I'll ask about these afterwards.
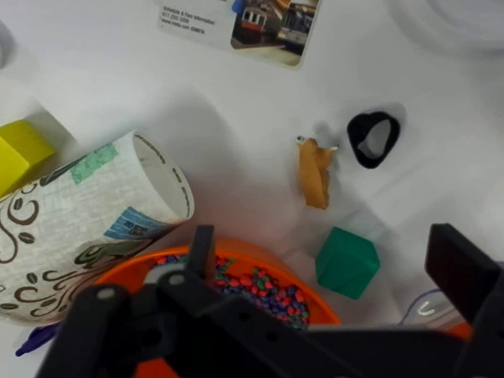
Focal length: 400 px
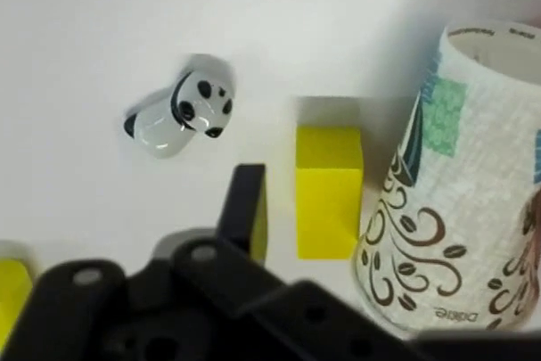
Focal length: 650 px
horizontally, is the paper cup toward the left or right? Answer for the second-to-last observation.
left
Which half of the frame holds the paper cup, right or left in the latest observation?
right
